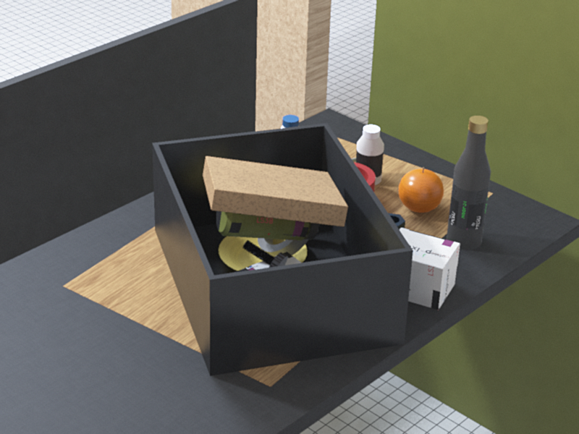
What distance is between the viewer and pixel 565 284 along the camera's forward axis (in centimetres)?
249.9

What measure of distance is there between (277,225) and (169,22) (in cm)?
66.7

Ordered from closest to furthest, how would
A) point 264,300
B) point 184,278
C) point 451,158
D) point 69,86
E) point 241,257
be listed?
point 264,300
point 184,278
point 241,257
point 69,86
point 451,158

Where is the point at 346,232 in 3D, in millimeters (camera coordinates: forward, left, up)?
(2093, -94, -26)

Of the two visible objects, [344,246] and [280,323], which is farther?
[344,246]

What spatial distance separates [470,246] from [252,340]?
0.490 meters

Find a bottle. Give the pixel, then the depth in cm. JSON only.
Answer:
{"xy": [371, 150], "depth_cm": 226.9}

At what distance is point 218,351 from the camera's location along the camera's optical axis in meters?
1.817

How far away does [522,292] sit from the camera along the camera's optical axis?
2.587 metres

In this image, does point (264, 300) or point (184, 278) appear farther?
point (184, 278)

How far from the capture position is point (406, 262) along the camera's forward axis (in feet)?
6.006

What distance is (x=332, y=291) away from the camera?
5.969ft

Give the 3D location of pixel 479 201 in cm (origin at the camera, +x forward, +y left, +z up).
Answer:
(209.0, -31.3, 2.6)

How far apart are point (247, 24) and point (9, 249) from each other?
2.226 ft

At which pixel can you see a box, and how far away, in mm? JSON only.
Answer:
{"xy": [273, 192], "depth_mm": 1893}

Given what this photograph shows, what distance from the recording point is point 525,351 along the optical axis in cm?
264.3

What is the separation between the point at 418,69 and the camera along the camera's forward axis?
255.3 centimetres

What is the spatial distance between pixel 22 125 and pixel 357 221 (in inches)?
25.88

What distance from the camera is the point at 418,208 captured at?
2204mm
